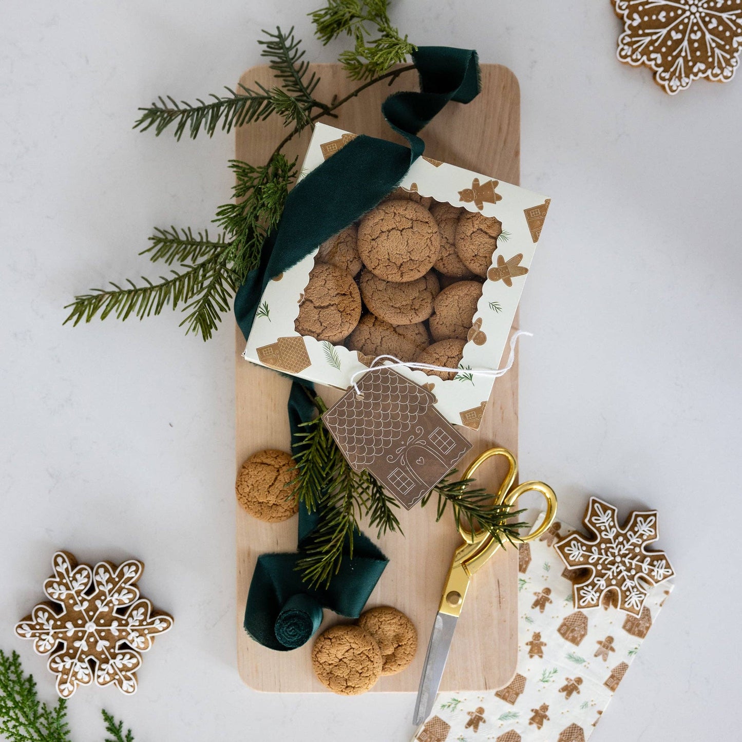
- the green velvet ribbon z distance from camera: 25 in.
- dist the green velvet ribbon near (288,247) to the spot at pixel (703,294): 16 in.
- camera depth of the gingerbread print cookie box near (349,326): 25 in.
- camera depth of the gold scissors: 28 in.
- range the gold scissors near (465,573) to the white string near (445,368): 7 in.
